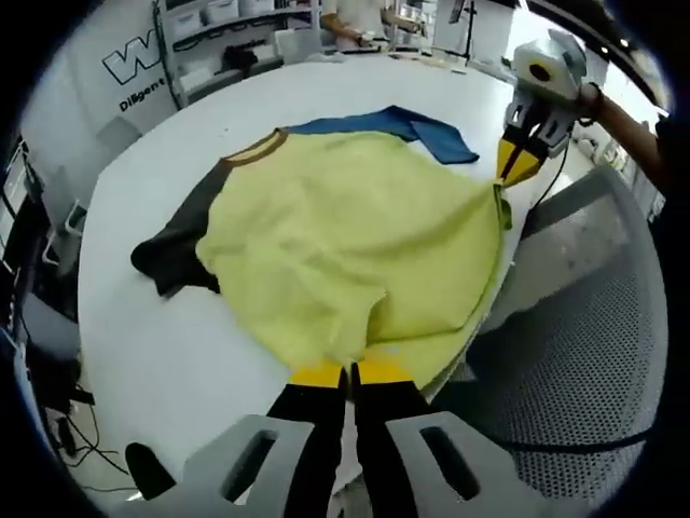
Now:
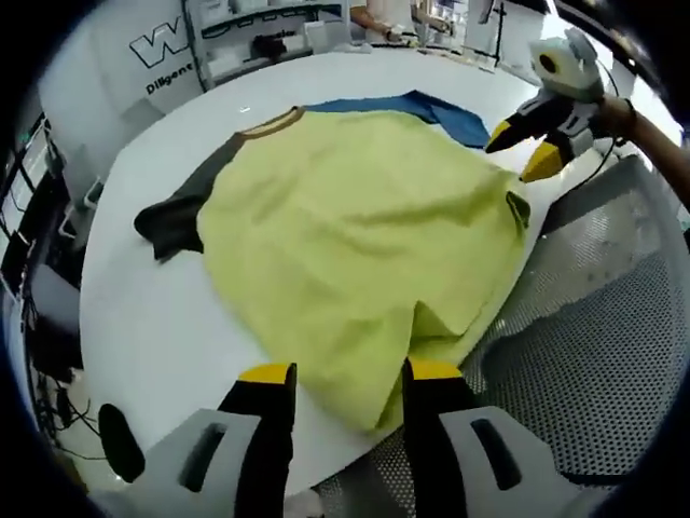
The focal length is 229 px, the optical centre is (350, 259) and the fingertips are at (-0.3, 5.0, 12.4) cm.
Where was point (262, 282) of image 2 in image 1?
[273, 312]
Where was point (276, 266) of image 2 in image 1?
[283, 295]
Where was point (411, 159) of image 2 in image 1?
[398, 184]
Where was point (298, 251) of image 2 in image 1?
[302, 281]
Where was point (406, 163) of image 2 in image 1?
[395, 189]
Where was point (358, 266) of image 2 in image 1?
[360, 293]
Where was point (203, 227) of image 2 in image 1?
[203, 261]
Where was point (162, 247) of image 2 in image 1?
[165, 283]
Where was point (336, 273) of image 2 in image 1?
[341, 300]
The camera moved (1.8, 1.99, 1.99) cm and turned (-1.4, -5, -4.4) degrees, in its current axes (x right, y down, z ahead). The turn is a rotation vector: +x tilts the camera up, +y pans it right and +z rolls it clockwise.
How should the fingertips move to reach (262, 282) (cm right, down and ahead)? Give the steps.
Same point in image 1: (273, 312)
Lens distortion: small
Corrected for the turn = (273, 312) rotated by (1.4, 5, 4.4) degrees = (291, 300)
Parallax in x = 291 − 262 = 29 px
Pixels from centre = 291 − 350 = -59 px
Depth = (focal length × move right − pixels from centre × move ahead) ÷ parallax = (229 × 1.8 − (-59) × 1.99) ÷ 29 = (412.2 − (-117.41)) ÷ 29 = 529.61 ÷ 29 = 18.3 cm
Right of the camera ≈ -7.4 cm
Down from the camera ≈ 1.9 cm
Offset = (right, down, depth) − fingertips = (-7.4, 1.9, 18.3) − (-0.3, 5.0, 12.4) = (-7.1, -3.1, 5.9) cm
Between the fingers? no
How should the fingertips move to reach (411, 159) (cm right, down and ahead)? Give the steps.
Same point in image 1: (398, 184)
Lens distortion: too large to triangulate
Depth by eye ≈ 25.3 cm
Right of the camera ≈ 7.4 cm
Down from the camera ≈ -12.1 cm
Offset = (right, down, depth) − fingertips = (7.4, -12.1, 25.3) − (-0.3, 5.0, 12.4) = (7.7, -17.1, 12.9) cm
Between the fingers? no
